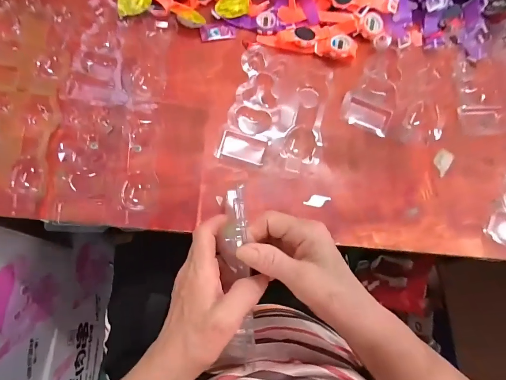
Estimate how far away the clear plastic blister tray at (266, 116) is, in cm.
42.3
